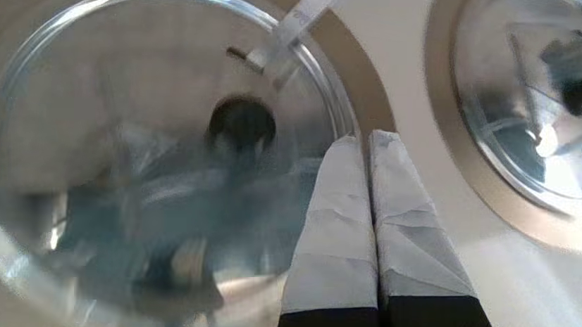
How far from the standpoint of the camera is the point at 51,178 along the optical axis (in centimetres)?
28.9

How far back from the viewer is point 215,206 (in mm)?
310

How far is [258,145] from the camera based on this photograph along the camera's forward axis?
1.076 ft

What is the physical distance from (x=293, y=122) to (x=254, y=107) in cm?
3.1

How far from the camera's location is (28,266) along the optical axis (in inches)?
10.80

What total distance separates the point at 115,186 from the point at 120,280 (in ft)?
0.19

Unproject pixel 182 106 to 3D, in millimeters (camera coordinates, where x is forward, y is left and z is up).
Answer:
(320, 74, 39)

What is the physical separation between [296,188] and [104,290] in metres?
0.14

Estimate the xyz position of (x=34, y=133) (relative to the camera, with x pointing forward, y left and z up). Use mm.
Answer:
(291, 157, 18)

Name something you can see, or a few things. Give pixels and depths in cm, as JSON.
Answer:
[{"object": "lid", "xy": [103, 127], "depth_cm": 30.3}]

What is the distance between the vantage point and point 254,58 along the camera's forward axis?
1.124ft

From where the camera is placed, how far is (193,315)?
0.29m

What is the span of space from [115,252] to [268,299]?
101 mm

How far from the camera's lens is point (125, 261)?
28.9 cm

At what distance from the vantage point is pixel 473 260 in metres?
0.36
